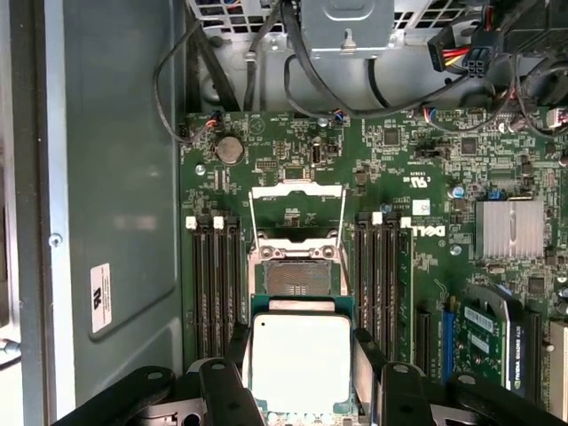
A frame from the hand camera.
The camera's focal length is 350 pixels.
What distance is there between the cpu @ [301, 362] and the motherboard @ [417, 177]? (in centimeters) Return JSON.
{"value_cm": 17.9}
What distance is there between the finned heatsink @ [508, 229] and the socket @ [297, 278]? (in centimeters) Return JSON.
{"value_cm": 15.9}
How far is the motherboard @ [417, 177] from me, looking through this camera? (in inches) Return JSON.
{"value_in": 10.5}
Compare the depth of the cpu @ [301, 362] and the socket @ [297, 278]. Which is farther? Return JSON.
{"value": "socket"}
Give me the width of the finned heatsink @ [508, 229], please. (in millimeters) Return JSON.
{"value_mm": 47}
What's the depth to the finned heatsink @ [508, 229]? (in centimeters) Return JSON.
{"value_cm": 25.6}
